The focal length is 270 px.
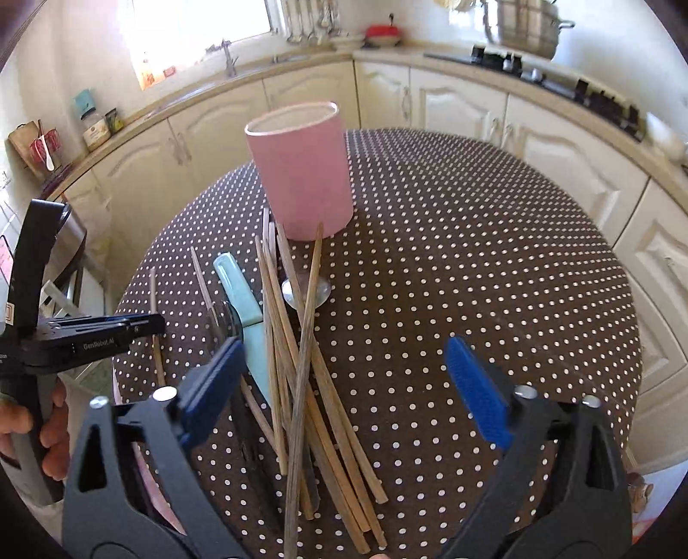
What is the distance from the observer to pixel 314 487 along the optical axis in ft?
0.385

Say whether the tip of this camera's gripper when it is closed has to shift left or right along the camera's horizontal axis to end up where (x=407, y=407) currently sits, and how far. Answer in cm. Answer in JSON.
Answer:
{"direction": "right", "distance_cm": 3.8}

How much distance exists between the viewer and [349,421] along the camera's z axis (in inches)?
5.70

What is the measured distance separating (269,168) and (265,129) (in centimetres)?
5.3

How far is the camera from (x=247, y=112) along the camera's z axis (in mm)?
943

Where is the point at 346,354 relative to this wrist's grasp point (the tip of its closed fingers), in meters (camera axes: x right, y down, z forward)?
(-0.001, 0.025, 0.046)

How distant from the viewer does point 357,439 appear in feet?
0.441

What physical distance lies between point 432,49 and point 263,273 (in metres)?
1.411

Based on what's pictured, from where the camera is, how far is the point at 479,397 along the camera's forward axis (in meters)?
0.077

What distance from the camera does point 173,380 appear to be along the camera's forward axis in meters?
0.169

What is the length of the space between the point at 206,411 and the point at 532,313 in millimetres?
220

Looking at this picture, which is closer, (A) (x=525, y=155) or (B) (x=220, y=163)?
(A) (x=525, y=155)

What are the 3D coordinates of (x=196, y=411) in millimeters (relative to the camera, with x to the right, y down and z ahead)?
(-45, 44, 62)

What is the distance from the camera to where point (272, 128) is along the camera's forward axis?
0.723 feet

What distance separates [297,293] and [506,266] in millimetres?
179

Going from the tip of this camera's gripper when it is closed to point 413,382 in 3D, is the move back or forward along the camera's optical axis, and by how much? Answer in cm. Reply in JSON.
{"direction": "forward", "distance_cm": 2.7}

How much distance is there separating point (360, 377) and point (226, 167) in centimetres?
118.2

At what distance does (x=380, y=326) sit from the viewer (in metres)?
0.186

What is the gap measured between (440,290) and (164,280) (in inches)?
10.93

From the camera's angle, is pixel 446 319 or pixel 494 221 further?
pixel 494 221

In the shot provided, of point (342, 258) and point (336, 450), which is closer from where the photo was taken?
point (336, 450)

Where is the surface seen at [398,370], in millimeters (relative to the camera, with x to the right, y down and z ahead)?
(35, 70, 163)

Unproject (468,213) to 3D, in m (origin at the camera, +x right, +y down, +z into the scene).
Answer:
(0.128, -0.054, 0.252)

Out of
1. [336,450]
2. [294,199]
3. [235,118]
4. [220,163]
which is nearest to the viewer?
[336,450]

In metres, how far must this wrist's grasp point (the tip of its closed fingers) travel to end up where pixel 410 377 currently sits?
0.063

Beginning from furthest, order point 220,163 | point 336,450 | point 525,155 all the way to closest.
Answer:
1. point 220,163
2. point 525,155
3. point 336,450

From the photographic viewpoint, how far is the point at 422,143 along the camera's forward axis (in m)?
0.365
